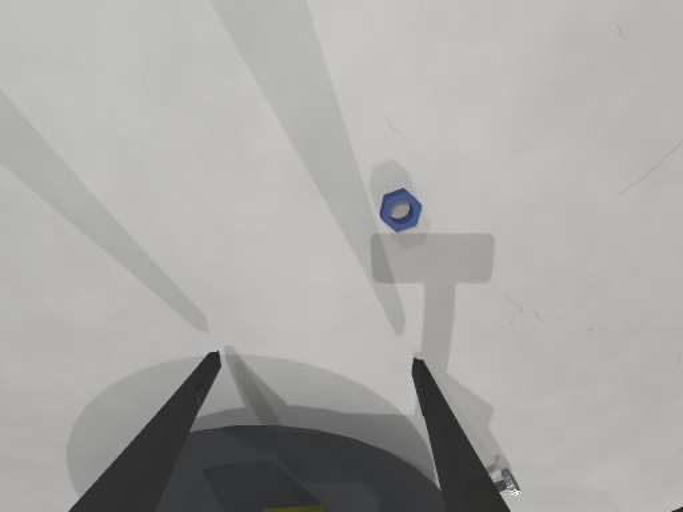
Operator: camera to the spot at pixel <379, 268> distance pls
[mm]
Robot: 156 mm
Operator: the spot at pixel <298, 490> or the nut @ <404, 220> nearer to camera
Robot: the nut @ <404, 220>
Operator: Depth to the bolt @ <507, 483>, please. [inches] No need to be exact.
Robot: 8 in
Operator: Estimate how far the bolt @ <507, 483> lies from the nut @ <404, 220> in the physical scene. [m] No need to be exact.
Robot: 0.20 m
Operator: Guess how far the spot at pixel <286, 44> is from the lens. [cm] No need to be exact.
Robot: 12 cm
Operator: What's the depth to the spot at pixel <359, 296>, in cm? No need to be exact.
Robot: 16 cm
